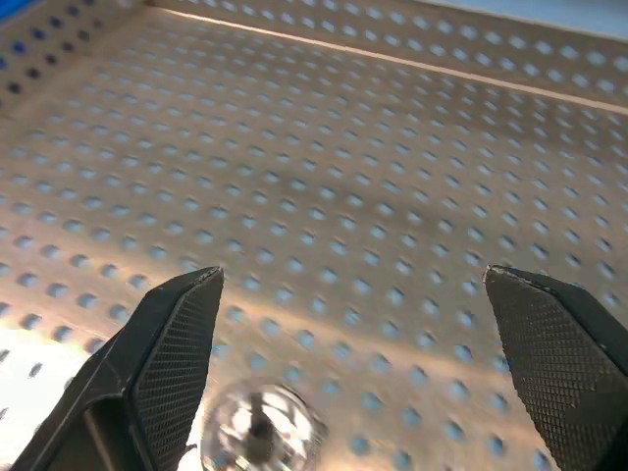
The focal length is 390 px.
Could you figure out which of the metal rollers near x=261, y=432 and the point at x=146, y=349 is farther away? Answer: metal rollers near x=261, y=432
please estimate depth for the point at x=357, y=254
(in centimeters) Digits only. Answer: 19.3
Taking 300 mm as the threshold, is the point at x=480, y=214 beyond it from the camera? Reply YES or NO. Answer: NO
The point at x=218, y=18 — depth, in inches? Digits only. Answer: 12.4
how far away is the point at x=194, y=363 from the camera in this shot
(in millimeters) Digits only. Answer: 81
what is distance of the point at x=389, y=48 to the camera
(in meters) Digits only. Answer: 0.291
